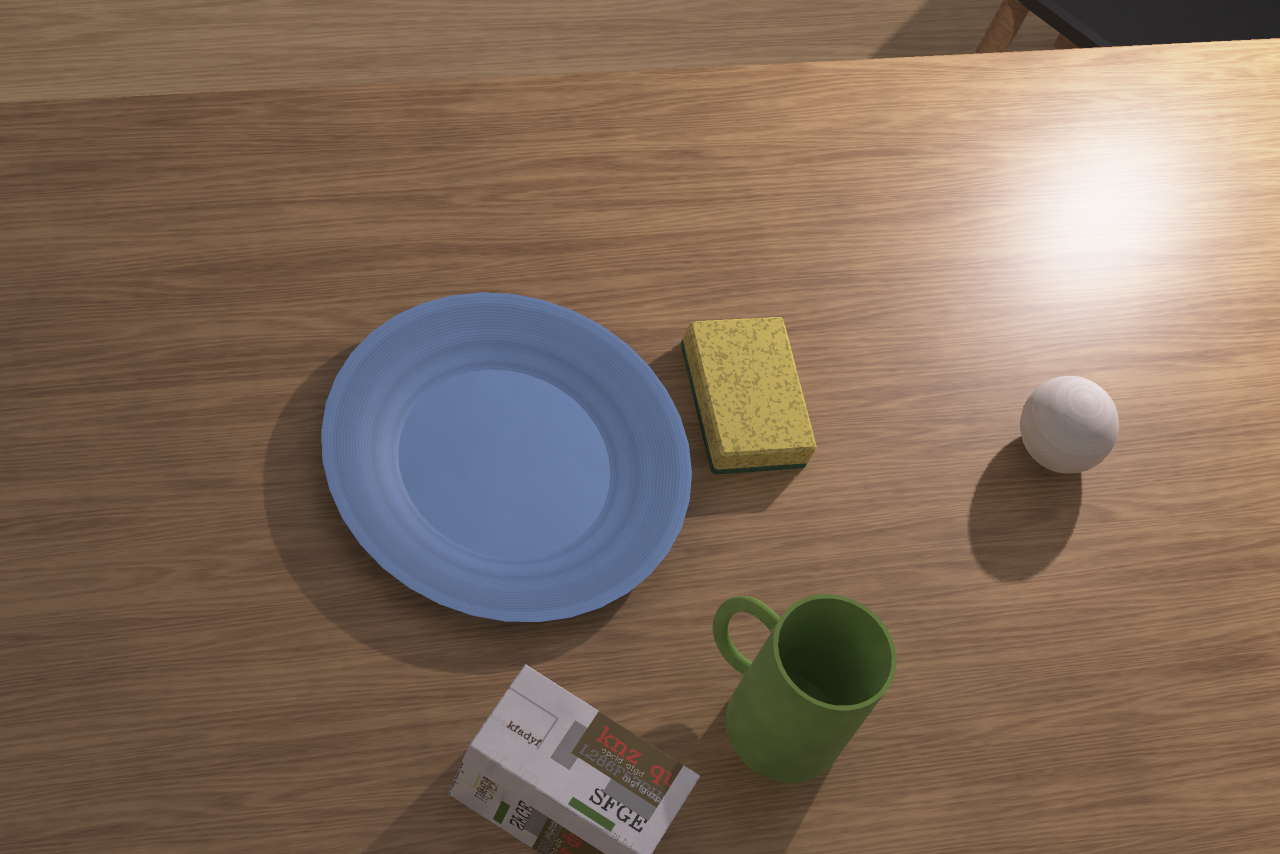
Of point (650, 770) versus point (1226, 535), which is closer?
point (650, 770)

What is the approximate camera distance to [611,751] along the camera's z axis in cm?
165.8

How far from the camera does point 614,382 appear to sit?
1.86 m

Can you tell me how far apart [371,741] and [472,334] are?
0.30 m

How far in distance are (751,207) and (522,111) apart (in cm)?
17.6

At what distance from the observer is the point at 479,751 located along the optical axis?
1.64m

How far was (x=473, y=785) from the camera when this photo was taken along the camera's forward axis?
167.5 centimetres

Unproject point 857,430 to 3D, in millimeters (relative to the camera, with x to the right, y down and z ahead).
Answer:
(148, 2, 1904)

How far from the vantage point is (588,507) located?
5.972ft

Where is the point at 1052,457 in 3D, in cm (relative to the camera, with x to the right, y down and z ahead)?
(27.9, 2.1, 188.6)

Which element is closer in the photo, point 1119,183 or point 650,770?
point 650,770

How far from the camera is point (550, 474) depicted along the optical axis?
1826 mm

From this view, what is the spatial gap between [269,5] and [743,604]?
5.119ft

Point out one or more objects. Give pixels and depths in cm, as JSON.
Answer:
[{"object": "sponge", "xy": [747, 395], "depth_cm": 186.4}, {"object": "plate", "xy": [506, 457], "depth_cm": 182.5}]

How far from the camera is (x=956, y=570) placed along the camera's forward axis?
1867 millimetres

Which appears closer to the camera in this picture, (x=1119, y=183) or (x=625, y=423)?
(x=625, y=423)

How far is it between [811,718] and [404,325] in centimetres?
39.0

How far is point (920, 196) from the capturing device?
201.8 cm
